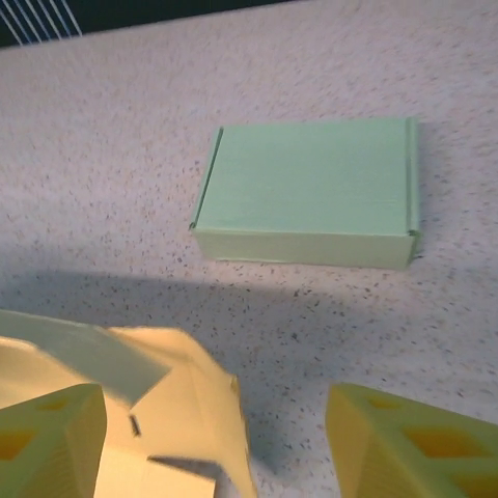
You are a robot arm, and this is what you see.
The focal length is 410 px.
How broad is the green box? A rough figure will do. Looks like 15 centimeters.
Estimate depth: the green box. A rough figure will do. Looks like 28 centimeters.
